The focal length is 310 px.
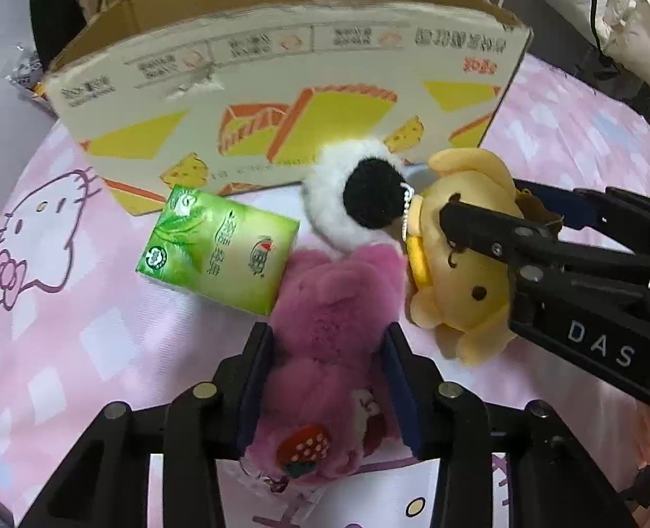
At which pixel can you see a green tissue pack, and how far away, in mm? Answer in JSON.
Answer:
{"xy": [220, 250], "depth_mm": 146}

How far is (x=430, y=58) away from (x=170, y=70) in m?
0.116

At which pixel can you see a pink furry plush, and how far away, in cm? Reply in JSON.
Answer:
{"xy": [326, 326], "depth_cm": 11.2}

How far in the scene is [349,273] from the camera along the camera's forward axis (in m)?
0.119

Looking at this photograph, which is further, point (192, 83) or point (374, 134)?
point (374, 134)

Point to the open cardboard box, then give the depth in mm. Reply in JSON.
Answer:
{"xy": [280, 87], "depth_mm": 121}

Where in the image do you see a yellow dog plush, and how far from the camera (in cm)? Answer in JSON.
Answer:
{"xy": [463, 250], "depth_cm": 13.1}

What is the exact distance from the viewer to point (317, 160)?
6.48 inches

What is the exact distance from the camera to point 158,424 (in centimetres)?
6.8

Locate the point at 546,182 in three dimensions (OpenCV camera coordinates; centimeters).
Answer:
(18.9, -6.8, 21.1)

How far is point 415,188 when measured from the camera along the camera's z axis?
0.195 metres

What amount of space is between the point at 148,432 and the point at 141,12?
0.881ft

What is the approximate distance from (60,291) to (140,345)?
8.4 cm

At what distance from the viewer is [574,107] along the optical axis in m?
0.267

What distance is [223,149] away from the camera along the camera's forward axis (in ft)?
0.482

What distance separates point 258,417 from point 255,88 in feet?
0.419

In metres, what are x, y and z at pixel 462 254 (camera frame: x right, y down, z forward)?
(0.062, -0.004, 0.131)

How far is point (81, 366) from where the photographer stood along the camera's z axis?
14.0cm

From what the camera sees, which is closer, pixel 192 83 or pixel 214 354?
pixel 192 83

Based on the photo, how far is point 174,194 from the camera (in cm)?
15.0

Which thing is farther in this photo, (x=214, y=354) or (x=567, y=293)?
(x=214, y=354)
